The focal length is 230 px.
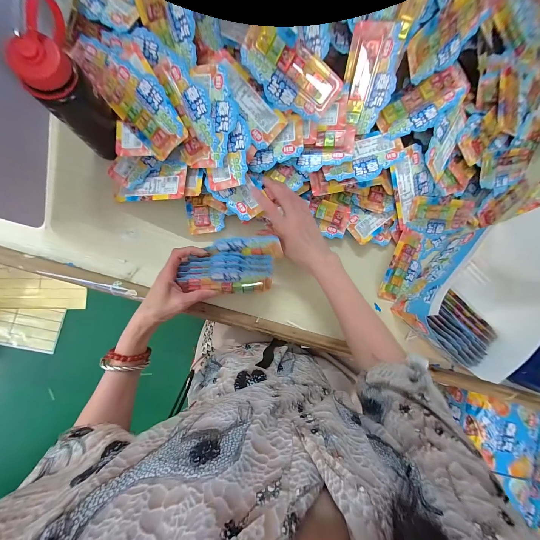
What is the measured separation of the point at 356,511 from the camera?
146mm

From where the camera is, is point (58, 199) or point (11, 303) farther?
point (11, 303)

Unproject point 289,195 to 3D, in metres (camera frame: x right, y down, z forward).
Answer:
(0.029, -0.115, 0.348)

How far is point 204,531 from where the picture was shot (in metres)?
0.13

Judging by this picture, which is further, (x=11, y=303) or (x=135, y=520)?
(x=11, y=303)

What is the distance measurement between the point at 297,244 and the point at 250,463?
26.9cm

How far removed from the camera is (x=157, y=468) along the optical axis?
181 millimetres

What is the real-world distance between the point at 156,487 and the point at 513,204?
76.6 cm

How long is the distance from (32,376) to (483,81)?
178.5 centimetres

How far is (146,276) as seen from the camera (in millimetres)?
409

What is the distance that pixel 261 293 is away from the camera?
1.428ft

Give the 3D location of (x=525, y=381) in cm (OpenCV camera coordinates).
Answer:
(50.1, 21.8, 44.5)

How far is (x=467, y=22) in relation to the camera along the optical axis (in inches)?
13.82

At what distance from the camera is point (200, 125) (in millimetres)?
349

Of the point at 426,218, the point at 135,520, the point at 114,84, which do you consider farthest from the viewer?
the point at 426,218

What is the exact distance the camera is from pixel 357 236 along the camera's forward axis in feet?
1.45

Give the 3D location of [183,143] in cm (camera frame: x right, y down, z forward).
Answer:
(-13.3, -19.5, 35.0)

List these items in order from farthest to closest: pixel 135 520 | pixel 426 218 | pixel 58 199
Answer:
pixel 426 218 → pixel 58 199 → pixel 135 520

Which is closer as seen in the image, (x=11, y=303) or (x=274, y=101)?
(x=274, y=101)

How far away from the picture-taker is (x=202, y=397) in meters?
0.31

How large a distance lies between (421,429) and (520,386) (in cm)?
39.2

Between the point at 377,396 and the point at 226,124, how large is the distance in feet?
1.48

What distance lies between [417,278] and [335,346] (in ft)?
0.74
